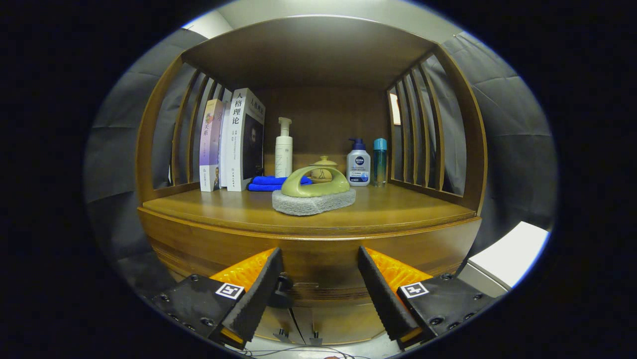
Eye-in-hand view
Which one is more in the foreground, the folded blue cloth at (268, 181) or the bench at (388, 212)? the bench
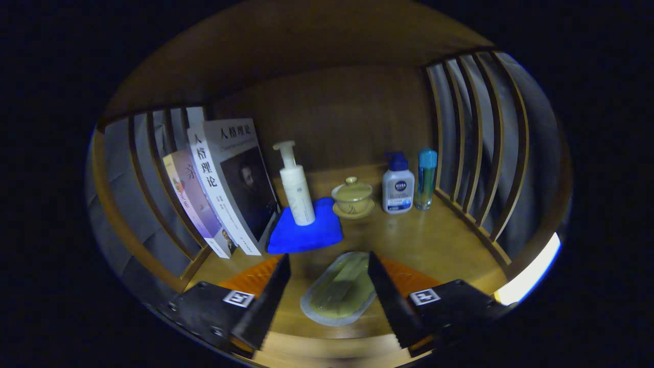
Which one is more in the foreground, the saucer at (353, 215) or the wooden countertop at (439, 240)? the wooden countertop
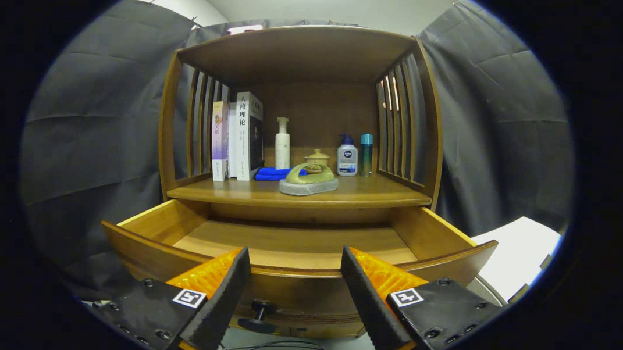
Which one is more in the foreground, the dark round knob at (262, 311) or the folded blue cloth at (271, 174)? the dark round knob
